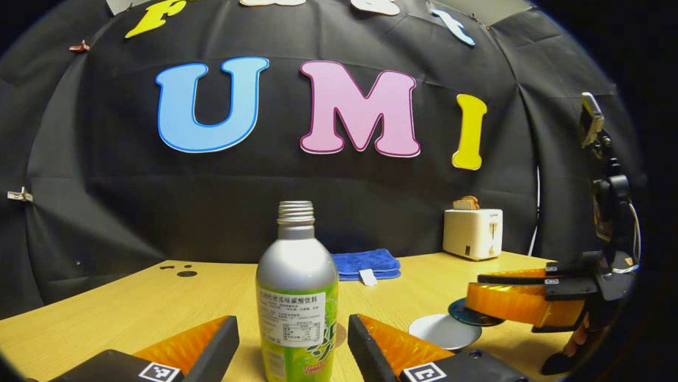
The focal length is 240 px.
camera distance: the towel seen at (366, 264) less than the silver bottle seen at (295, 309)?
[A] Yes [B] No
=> B
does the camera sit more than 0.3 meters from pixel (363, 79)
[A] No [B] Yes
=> B
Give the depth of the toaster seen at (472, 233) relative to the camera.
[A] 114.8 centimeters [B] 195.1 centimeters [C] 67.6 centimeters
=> C
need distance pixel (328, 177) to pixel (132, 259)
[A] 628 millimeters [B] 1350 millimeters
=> A
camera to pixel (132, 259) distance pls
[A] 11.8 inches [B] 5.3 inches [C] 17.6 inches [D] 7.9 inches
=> C
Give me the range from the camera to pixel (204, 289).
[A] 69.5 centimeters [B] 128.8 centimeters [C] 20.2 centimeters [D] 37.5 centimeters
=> D
